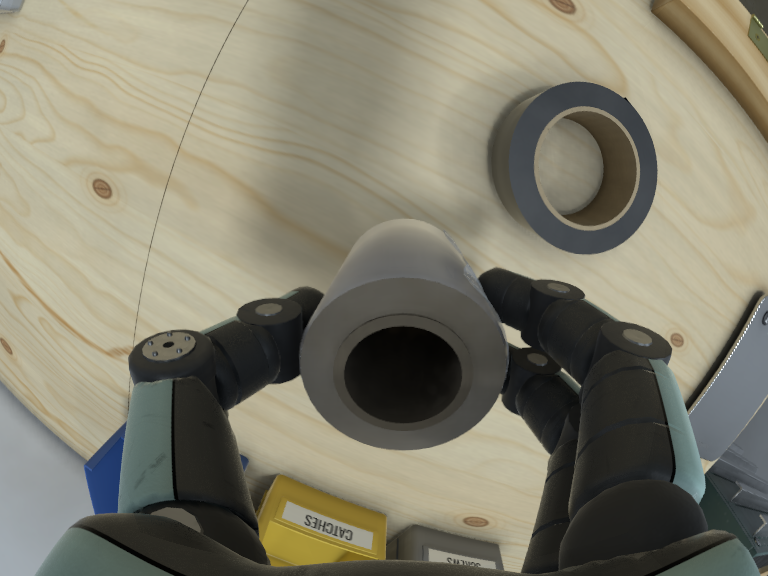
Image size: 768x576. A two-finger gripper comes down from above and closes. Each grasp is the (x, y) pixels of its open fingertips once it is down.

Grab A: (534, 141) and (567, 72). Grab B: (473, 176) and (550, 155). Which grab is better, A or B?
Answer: B

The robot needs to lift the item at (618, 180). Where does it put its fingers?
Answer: [[569, 75], [571, 134]]

